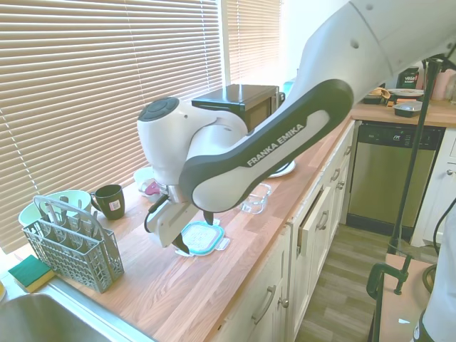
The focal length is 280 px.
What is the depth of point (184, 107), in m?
0.439
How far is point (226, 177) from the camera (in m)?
0.371
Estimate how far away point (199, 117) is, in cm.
44.2
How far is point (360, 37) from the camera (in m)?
0.314
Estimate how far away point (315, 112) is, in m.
0.328
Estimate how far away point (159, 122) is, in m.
0.418
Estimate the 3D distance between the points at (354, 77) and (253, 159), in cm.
15.3
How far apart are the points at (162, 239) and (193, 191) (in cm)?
19.3
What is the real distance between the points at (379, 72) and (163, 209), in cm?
39.9
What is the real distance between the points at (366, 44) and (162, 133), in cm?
29.1
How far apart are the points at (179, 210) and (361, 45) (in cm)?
40.4
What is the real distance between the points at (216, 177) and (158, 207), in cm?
19.2
